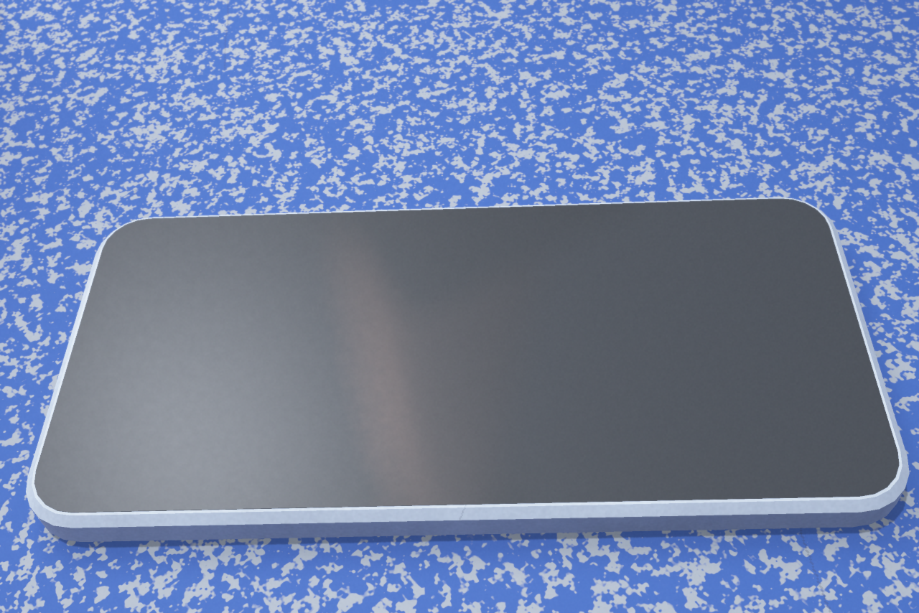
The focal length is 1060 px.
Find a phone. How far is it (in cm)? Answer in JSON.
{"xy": [469, 376], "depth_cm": 19.0}
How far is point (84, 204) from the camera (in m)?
0.235
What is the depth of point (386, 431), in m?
0.183
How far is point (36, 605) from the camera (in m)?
0.174
